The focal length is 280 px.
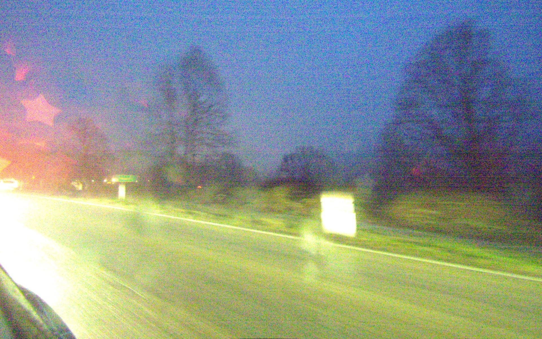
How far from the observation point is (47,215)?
412 inches

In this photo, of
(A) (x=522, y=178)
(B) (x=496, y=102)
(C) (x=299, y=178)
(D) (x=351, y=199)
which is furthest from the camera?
(A) (x=522, y=178)

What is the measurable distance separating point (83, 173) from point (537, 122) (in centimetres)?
8130

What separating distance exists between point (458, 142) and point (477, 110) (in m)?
4.35

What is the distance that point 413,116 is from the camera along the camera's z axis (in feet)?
115

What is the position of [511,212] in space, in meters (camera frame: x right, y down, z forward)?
(7.11, 1.24, 8.19)

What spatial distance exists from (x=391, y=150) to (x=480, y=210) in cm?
2588

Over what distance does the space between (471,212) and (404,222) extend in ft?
6.19

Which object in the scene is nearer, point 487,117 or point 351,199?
point 351,199

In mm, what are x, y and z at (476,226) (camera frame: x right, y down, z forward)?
(6120, 1648, 8220)

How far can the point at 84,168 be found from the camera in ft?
219

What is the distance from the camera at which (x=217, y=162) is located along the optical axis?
31.2 m

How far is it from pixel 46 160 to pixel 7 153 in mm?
6466

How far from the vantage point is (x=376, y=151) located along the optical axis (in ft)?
117

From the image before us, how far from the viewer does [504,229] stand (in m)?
7.35

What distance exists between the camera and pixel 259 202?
14.5 metres

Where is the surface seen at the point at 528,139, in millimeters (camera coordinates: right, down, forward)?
(31473, -3437, 33851)

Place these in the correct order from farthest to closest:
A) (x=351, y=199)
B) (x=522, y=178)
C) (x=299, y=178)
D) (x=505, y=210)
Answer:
(x=522, y=178) > (x=299, y=178) > (x=351, y=199) > (x=505, y=210)

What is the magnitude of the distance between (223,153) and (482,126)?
28268mm

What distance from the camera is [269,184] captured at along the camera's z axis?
16.3m

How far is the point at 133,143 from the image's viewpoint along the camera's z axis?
81.9 feet

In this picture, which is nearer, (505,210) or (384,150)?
(505,210)
